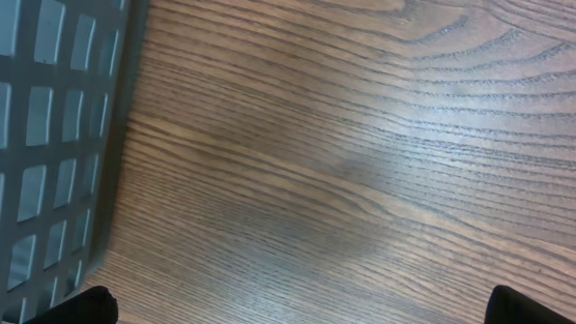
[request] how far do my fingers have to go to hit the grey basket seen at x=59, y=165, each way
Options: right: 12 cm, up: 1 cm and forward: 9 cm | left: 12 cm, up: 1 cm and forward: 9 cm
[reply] left: 12 cm, up: 1 cm and forward: 9 cm
